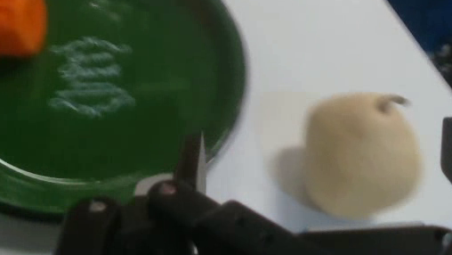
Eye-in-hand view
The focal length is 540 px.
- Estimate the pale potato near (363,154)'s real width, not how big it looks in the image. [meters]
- 0.070 meters
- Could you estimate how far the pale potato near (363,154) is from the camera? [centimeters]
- 30.3 centimeters
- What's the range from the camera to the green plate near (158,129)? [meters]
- 0.361 meters
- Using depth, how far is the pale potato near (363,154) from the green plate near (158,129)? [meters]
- 0.135 meters
